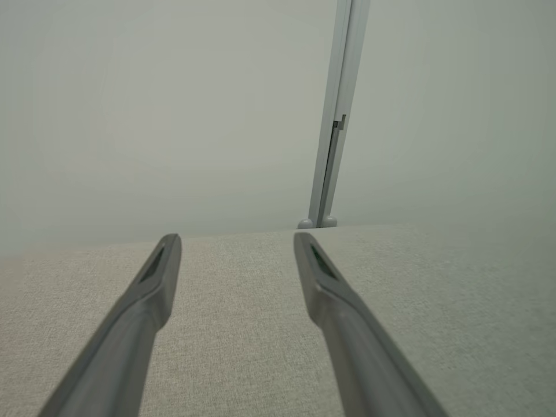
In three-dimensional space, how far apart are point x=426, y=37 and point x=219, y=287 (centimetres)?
Best guess: 70.5 centimetres.

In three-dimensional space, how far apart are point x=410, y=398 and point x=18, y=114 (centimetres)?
Best guess: 71.8 centimetres.

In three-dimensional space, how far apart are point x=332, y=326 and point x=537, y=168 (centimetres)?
Best guess: 115.5 centimetres.

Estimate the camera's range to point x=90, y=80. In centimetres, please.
It's about 50.7 centimetres away.

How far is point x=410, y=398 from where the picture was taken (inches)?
2.1 inches or so.

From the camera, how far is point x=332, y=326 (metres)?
The camera is 0.074 metres from point x=332, y=326.

